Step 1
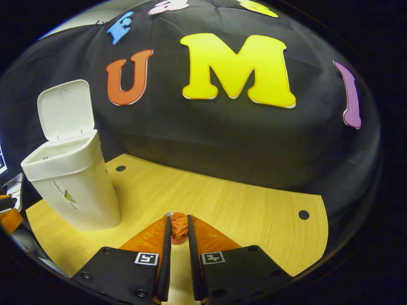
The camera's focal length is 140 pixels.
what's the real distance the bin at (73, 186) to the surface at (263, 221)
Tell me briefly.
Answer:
Straight line: 20.7 in.
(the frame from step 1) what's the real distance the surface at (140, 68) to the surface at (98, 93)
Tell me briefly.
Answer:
Looks like 13.5 in.
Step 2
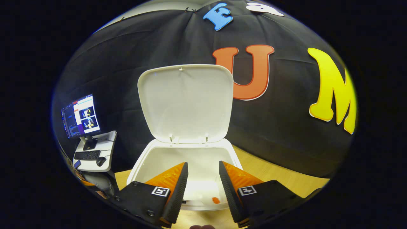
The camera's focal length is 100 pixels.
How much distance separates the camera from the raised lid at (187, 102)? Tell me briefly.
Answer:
8.1 in, roughly.
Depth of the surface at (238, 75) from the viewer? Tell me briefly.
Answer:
15.8 in or so.
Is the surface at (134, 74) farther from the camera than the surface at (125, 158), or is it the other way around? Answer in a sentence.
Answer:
It's the surface at (125, 158).
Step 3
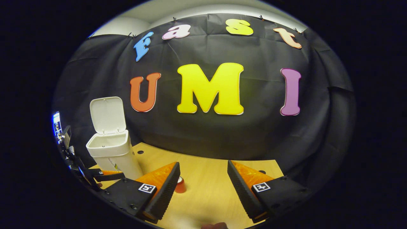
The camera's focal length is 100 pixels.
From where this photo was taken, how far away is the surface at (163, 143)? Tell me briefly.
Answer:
26.1 in from the camera.
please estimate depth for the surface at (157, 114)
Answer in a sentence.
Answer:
The depth is 23.3 in.
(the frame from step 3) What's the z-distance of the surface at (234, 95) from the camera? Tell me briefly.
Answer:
18.0 in or so.
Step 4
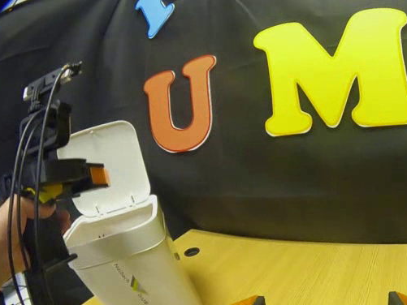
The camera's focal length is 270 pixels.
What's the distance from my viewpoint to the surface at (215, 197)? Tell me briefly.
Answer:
Roughly 30.3 in.
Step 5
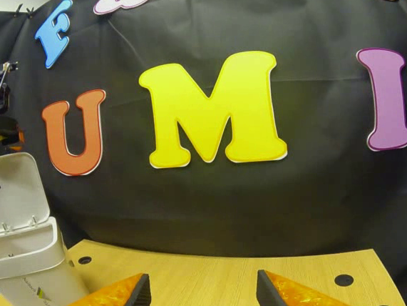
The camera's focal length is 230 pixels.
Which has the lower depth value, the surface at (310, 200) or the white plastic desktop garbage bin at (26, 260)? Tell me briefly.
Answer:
the white plastic desktop garbage bin at (26, 260)
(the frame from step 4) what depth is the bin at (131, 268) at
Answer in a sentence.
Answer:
I'd estimate 15.3 in.
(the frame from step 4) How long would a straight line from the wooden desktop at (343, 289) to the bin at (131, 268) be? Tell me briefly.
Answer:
About 16.6 in.
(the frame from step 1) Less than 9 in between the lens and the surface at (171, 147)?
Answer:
No.
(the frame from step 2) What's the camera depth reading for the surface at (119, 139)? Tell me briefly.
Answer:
Looks like 27.4 in.
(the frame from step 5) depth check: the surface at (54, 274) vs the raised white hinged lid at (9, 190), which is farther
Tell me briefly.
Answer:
The raised white hinged lid at (9, 190), I'd say.
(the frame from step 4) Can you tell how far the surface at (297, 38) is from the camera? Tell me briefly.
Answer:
Estimated at 20.1 in.
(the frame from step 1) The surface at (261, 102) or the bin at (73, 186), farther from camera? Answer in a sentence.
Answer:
The surface at (261, 102) sits farther back.
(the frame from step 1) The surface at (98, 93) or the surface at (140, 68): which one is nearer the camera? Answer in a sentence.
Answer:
The nearer one is the surface at (140, 68).
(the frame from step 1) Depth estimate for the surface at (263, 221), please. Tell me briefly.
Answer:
Estimated at 13.9 in.
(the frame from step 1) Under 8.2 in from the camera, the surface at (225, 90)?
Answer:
No.
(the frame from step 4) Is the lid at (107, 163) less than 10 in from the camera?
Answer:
No.
